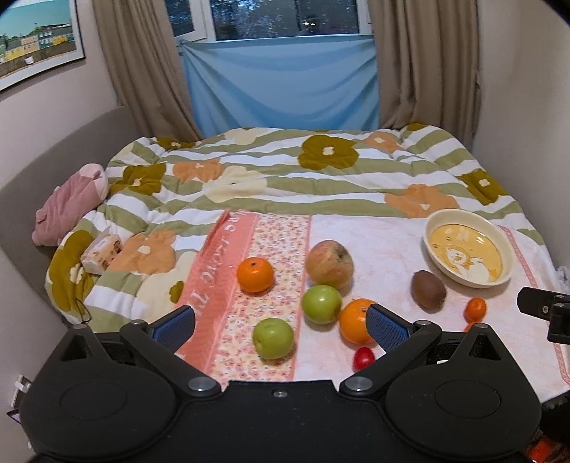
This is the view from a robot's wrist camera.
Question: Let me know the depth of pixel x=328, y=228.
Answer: Maybe 51 cm.

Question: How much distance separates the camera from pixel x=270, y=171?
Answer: 104 cm or so.

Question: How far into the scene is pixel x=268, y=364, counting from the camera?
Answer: It's 33 cm away.

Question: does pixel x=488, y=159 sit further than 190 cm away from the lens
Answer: Nope

